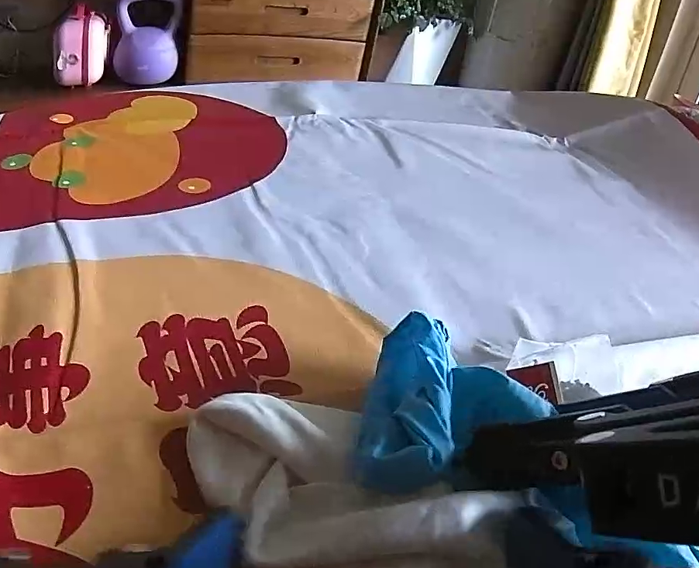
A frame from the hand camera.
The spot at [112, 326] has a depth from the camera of 21.9 centimeters.
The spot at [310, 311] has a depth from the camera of 24.8 centimeters.
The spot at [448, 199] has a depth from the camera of 36.5 centimeters.
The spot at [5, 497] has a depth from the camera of 14.3 centimeters.
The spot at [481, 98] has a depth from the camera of 58.4 centimeters.
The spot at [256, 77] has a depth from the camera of 153.2 centimeters.
